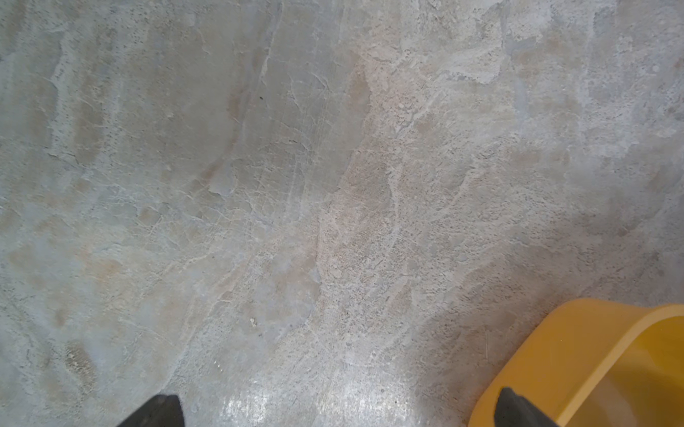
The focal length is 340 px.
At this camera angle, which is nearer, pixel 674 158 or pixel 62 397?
pixel 62 397

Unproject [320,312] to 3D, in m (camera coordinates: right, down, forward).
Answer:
(-0.013, 0.056, 0.209)

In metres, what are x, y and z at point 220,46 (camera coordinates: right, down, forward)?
(-0.070, -0.089, 0.195)

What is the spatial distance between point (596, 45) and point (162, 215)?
0.303 meters

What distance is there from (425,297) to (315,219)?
0.085 meters

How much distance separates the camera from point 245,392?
7.96 inches

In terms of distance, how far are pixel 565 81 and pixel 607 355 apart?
6.54 inches

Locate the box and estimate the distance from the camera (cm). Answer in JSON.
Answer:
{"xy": [553, 353], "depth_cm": 19.5}

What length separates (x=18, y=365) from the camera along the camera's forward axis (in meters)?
0.182

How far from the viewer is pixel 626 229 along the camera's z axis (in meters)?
0.247

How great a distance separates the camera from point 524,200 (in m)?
0.232

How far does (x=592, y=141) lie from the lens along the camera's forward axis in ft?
0.787

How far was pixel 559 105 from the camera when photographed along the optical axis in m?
0.234

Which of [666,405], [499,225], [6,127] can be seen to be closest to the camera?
[6,127]

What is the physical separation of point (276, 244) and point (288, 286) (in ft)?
0.080

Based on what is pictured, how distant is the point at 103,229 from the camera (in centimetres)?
18.7

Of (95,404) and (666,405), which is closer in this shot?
(95,404)

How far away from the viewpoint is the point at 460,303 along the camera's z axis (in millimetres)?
225
